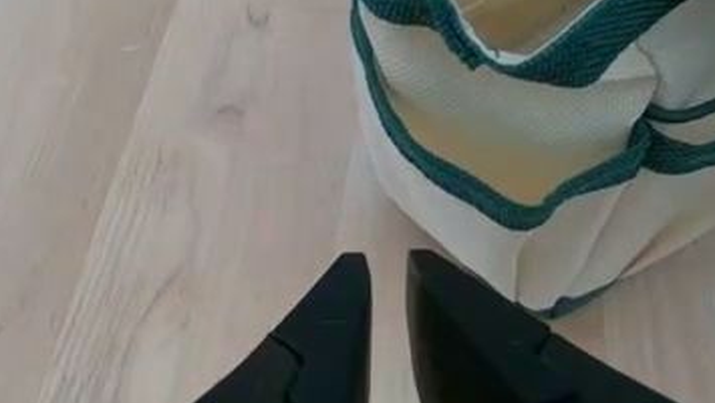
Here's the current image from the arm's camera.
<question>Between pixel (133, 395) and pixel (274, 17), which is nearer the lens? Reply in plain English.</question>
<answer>Between pixel (274, 17) and pixel (133, 395), the one that comes first in depth is pixel (133, 395).</answer>
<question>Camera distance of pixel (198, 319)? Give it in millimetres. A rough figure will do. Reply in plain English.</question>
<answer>The z-distance from the camera to pixel (198, 319) is 230 mm.</answer>
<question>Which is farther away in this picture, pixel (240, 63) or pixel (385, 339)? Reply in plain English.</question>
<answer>Given pixel (240, 63) and pixel (385, 339), the farther one from the lens is pixel (240, 63).</answer>
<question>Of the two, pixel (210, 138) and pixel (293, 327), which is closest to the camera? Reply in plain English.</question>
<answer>Pixel (210, 138) and pixel (293, 327) differ in depth, and the closer of them is pixel (293, 327).</answer>
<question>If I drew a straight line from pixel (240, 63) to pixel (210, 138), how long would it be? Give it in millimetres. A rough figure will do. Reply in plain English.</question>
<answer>The estimated distance from pixel (210, 138) to pixel (240, 63) is 38 mm.</answer>
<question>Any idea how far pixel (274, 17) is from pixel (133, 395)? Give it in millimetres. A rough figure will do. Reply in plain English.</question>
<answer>The distance from pixel (274, 17) to pixel (133, 395) is 167 mm.</answer>
